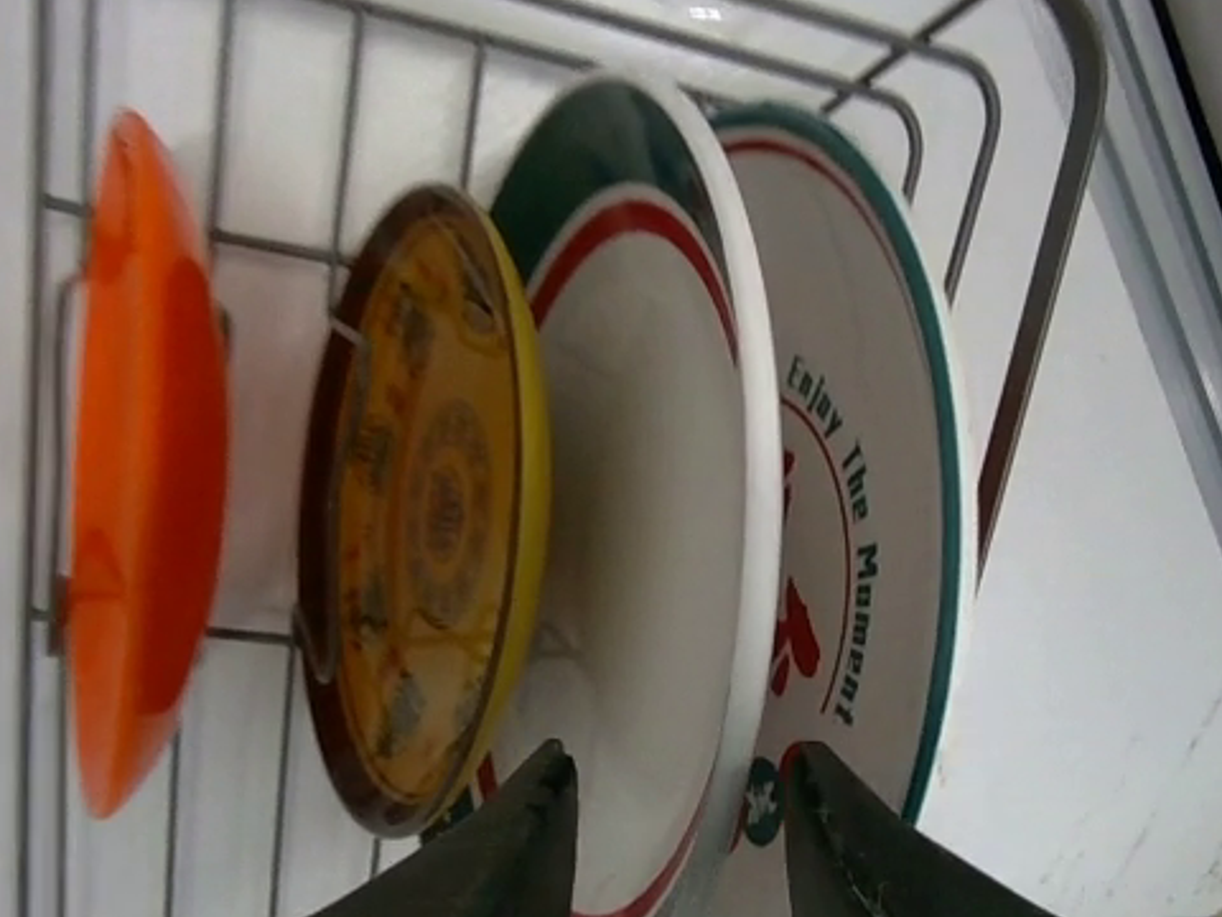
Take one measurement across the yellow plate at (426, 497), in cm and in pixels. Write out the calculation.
Real size ≈ 14.3 cm
Edges: (410, 833), (439, 186)
Apparent size = sqrt((439 - 410)^2 + (833 - 186)^2) = 648 px
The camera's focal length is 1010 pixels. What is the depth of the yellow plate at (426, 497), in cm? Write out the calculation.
Depth = focal length * real size / apparent size = 1010 * 14.3 / 648 = 22.3 cm
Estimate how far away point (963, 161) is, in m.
0.314
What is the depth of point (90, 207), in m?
0.266
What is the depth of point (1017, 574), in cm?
36.2
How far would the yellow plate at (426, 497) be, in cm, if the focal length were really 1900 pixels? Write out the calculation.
Depth = focal length * real size / apparent size = 1900 * 14.3 / 648 = 41.9 cm
